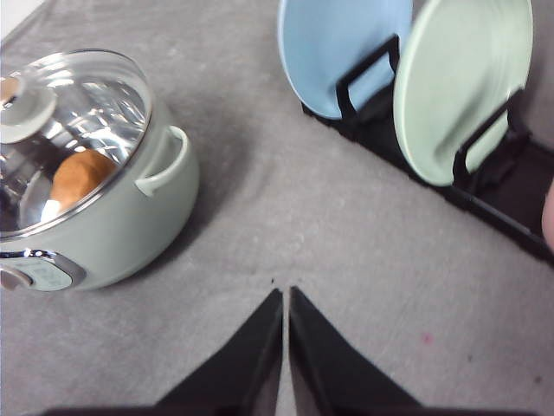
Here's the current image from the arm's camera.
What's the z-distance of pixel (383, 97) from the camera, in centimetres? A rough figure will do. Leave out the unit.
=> 50
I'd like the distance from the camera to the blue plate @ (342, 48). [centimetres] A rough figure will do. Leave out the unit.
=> 48
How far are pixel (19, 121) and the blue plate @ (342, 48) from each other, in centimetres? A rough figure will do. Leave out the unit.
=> 35
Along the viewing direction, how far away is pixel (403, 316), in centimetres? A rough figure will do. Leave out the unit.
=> 37
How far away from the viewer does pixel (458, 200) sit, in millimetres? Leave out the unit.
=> 416
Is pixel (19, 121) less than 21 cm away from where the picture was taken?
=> No
